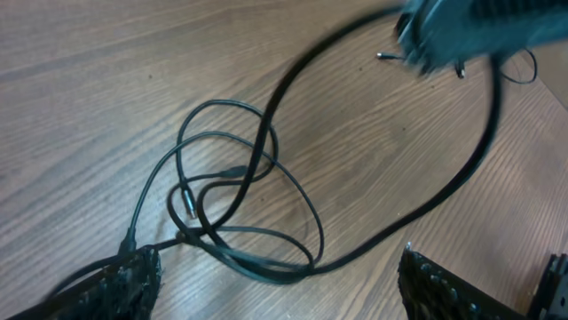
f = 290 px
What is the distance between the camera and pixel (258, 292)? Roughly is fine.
Roughly 28cm.
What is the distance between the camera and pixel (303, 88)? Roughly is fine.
Roughly 40cm.
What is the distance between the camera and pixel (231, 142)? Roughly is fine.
Roughly 33cm.
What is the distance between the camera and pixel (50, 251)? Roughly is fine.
Roughly 23cm.
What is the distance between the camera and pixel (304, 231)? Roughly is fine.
Roughly 32cm.
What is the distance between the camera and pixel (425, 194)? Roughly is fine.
Roughly 42cm.
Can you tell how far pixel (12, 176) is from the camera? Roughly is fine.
Roughly 24cm.
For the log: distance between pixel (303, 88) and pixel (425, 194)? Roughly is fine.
Roughly 23cm.
